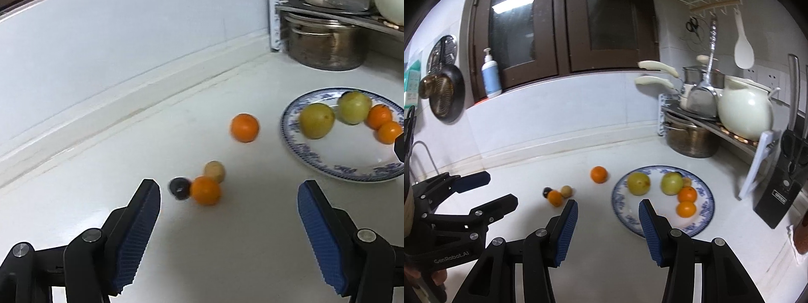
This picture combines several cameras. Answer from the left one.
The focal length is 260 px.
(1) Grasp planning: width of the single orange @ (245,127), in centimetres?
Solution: The single orange @ (245,127): about 4.1 centimetres.
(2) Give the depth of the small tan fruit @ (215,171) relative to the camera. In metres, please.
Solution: 0.298 metres.
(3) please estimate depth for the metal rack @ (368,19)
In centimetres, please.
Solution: It's about 42.2 centimetres away.
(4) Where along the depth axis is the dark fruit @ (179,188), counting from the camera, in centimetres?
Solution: The dark fruit @ (179,188) sits about 28.1 centimetres away.
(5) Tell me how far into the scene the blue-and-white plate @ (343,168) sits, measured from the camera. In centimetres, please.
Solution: Maybe 29.0 centimetres.
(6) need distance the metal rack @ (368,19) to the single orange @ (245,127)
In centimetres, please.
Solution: 32.0 centimetres or so.
